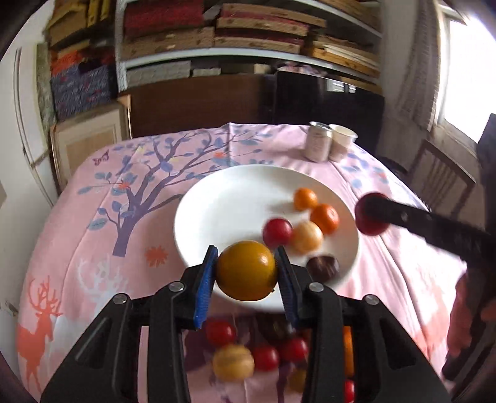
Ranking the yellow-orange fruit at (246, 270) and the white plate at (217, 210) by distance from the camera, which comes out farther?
the white plate
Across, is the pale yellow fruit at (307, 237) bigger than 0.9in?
yes
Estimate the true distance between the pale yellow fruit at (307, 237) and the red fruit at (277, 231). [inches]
1.5in
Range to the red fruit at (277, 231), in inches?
8.9in
